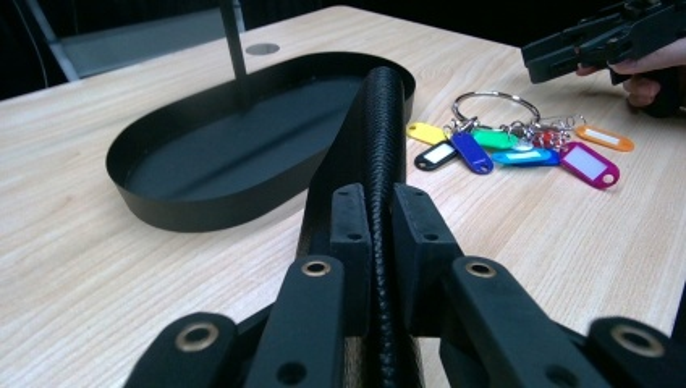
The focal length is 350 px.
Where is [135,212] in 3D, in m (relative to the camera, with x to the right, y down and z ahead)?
(-0.149, 0.013, 0.250)

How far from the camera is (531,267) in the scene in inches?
8.72

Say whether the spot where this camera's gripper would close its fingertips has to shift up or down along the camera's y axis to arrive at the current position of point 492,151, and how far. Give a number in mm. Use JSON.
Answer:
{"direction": "up", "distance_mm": 46}

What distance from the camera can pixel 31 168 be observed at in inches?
11.77

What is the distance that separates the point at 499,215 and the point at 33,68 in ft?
6.179

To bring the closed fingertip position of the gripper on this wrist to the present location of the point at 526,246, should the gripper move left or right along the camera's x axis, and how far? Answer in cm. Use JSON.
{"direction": "right", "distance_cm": 11.3}

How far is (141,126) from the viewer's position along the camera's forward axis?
0.300m

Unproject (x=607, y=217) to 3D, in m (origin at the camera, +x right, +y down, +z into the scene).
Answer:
(0.192, 0.017, 0.253)

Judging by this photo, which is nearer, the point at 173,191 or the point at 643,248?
the point at 643,248

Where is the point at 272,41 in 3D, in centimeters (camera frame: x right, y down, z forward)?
(-10.9, -23.7, 54.0)

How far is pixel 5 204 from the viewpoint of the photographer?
26.6cm

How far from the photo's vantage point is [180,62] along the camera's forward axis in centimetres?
48.3

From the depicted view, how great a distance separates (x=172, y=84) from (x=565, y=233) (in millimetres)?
437

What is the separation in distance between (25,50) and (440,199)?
182.6 cm

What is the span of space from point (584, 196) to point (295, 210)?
8.79 inches

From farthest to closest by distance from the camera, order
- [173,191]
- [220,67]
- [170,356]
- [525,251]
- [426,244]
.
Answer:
[220,67]
[173,191]
[525,251]
[426,244]
[170,356]

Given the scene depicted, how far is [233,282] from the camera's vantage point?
215mm

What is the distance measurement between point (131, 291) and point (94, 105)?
0.912 feet

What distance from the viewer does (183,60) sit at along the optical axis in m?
0.487

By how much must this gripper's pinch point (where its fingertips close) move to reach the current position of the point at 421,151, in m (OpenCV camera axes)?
(0.061, -0.047, 0.204)

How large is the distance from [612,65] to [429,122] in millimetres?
170

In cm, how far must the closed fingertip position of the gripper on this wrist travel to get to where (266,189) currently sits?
14.8

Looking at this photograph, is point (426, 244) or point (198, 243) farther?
point (198, 243)

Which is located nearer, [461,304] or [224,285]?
[461,304]

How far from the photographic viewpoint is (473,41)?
1.742 ft

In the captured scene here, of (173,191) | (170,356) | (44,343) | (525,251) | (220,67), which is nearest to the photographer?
(170,356)

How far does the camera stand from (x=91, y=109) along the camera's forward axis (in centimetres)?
37.9
